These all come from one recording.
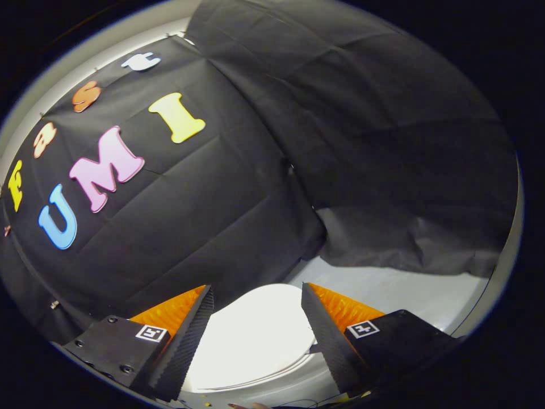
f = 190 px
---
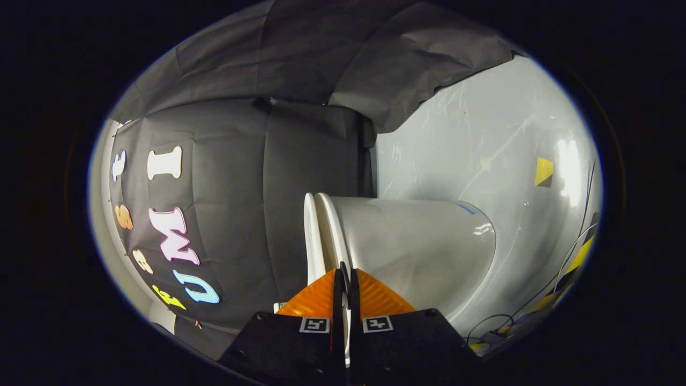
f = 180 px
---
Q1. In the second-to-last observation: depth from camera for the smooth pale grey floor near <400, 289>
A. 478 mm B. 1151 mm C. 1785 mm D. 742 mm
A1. A.

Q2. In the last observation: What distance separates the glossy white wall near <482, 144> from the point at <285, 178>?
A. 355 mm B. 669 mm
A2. B.

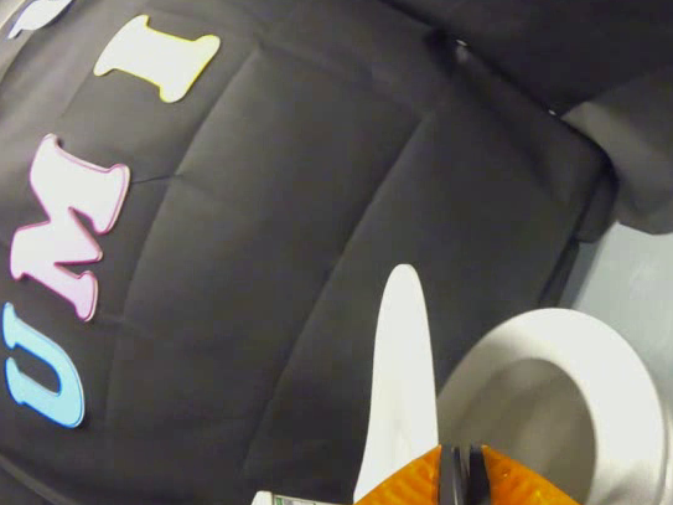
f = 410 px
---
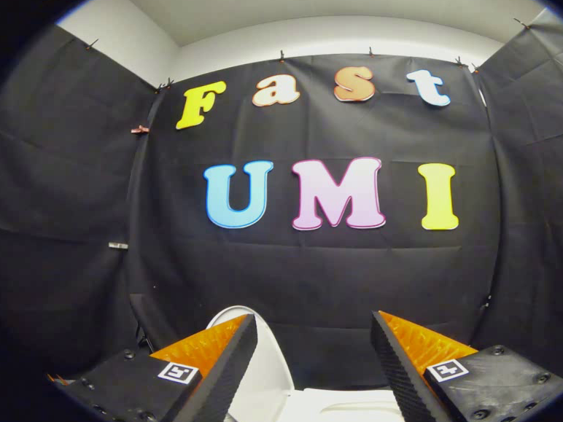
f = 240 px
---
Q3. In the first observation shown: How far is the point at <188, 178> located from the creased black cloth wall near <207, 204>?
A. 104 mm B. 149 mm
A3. B.

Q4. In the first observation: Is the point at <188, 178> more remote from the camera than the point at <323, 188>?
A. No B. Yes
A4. A.

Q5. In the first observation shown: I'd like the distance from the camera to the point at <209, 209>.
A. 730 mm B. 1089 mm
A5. A.

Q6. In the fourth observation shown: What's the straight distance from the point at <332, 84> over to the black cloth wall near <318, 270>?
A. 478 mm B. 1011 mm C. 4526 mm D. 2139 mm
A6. B.

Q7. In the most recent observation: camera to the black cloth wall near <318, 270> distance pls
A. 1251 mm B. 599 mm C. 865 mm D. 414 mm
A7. C.

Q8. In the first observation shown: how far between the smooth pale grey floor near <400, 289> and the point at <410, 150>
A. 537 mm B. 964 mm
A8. A.

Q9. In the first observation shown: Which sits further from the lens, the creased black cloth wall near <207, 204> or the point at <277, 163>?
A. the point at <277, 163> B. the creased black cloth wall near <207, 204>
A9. A.

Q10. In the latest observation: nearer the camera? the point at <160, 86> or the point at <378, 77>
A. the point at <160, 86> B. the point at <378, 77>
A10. B.

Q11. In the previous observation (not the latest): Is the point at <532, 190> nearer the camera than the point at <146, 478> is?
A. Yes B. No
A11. A.

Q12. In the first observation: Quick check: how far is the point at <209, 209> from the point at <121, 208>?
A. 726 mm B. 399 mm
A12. B.

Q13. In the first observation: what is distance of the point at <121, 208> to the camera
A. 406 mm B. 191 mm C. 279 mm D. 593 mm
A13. D.

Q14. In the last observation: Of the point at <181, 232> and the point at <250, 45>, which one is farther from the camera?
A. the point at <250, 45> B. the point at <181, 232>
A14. A.

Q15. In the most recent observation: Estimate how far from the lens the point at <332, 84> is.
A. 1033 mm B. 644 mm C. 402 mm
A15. A.

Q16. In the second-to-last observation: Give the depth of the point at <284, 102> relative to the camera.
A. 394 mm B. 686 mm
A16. B.

